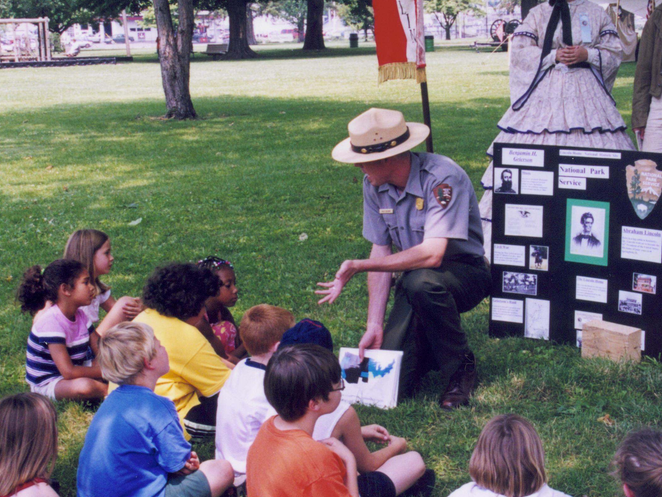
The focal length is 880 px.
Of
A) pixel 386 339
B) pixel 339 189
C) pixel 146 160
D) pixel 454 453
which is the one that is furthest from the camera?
pixel 146 160

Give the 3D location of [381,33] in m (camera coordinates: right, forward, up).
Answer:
(0.29, 5.06, 1.23)

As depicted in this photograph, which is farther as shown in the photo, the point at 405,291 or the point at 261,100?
the point at 261,100

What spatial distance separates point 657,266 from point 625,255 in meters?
0.18

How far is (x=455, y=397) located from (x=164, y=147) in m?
9.62

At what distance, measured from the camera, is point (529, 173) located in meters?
5.07

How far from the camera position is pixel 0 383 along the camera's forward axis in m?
4.86

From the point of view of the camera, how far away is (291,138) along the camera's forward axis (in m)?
13.6

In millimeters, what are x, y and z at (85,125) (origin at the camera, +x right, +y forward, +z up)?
(-4636, 16517, 2321)

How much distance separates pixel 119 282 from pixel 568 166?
3390 mm

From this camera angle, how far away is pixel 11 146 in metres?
14.1

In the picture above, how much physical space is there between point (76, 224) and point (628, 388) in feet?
18.7

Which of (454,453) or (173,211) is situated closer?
(454,453)

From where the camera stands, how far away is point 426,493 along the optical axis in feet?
11.6

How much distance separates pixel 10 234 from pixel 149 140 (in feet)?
19.7

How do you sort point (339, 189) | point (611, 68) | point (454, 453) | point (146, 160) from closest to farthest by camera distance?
1. point (454, 453)
2. point (611, 68)
3. point (339, 189)
4. point (146, 160)

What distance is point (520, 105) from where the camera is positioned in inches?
223

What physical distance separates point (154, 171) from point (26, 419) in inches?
337

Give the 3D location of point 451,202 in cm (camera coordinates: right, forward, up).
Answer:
(60, 441, 23)

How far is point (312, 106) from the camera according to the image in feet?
59.7

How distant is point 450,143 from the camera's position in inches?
480

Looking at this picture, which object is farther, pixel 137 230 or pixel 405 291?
pixel 137 230

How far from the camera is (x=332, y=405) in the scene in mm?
2949
